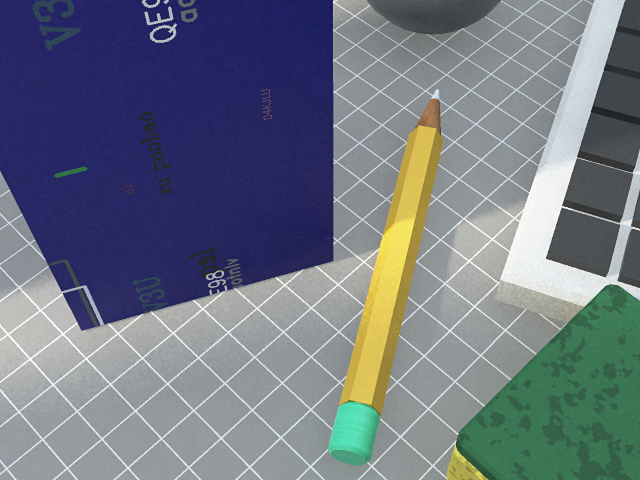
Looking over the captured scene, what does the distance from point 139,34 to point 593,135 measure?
14.4cm

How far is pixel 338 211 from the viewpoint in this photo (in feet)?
0.832

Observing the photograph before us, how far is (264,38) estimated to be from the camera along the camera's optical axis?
0.168 m

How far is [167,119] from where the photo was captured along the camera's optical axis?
0.178 m

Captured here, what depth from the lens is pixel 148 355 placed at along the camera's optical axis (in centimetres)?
22.7

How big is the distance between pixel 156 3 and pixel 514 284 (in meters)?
0.120

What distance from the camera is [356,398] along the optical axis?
20.8 cm

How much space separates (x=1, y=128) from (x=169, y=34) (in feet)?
0.125

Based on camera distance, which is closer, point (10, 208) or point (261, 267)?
point (261, 267)

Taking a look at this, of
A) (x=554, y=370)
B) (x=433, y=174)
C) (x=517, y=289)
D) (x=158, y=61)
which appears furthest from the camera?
(x=433, y=174)

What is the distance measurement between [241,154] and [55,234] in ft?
0.154

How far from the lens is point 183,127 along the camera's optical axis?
0.181 meters

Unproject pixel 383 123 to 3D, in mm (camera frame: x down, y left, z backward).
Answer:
(-38, -20, -273)

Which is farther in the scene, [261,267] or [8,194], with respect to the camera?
[8,194]

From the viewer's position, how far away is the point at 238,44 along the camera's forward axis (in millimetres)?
168

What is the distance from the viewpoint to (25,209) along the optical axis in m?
0.186

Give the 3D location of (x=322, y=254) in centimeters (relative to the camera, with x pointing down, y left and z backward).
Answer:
(0.4, -0.1, -23.8)

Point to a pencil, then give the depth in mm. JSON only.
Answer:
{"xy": [387, 295], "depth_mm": 225}
